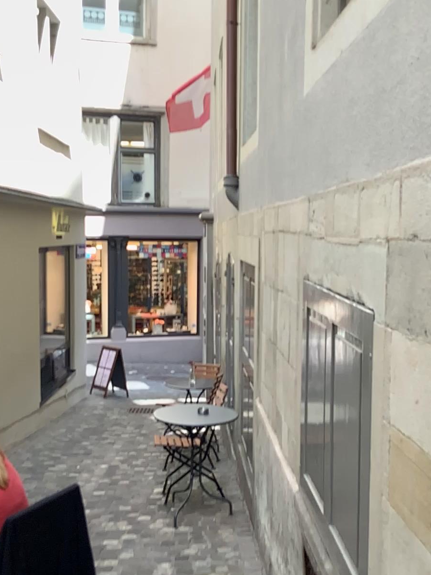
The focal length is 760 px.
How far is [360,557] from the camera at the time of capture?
2016 millimetres

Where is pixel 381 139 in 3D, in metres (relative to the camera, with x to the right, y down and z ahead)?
(0.41, -0.37, 1.89)

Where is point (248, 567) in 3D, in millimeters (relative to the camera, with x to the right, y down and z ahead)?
(182, 1550, 4180)

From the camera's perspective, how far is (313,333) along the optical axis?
2.83 metres

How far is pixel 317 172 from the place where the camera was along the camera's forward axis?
2809 millimetres

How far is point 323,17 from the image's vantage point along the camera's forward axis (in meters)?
2.85

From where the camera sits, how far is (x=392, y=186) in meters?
1.78

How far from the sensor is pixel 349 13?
2.31 meters

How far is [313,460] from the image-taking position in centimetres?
277

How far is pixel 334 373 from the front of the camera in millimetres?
2419

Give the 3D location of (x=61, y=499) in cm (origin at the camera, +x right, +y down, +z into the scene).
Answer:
(-53, 72, 261)

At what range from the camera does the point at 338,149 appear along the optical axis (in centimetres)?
244
